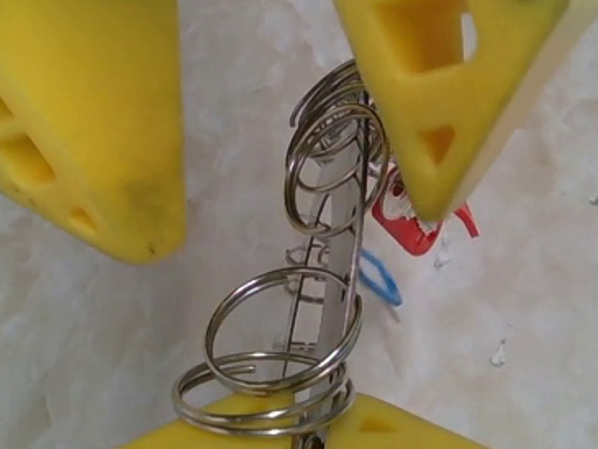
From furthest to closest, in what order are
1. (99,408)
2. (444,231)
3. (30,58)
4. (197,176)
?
(197,176) → (99,408) → (444,231) → (30,58)

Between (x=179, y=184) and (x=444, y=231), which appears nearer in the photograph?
(x=179, y=184)

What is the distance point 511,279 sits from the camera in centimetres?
27.8

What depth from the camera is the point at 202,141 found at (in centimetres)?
39.8

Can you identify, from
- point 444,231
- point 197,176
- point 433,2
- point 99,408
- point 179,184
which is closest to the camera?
point 433,2

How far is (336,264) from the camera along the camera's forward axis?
99 millimetres

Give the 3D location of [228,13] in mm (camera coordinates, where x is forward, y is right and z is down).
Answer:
(438, -49, -145)

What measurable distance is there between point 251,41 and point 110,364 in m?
0.216

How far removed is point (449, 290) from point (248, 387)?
217mm

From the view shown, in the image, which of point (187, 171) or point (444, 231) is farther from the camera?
point (187, 171)

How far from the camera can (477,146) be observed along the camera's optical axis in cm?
7.7

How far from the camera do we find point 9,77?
103 millimetres

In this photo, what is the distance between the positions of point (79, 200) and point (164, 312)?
250 millimetres

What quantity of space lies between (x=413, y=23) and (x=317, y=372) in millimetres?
46

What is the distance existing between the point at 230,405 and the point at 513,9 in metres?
0.060

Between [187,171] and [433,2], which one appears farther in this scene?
[187,171]

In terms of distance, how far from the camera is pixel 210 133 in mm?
397

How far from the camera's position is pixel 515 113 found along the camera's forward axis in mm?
77

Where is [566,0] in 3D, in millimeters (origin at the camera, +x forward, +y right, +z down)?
(64, 27, -23)

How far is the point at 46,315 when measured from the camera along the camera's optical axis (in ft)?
1.298

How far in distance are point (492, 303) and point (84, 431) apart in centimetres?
22.1

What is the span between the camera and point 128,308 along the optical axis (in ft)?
1.210

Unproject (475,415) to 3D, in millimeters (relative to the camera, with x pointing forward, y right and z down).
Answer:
(263, 71, 77)
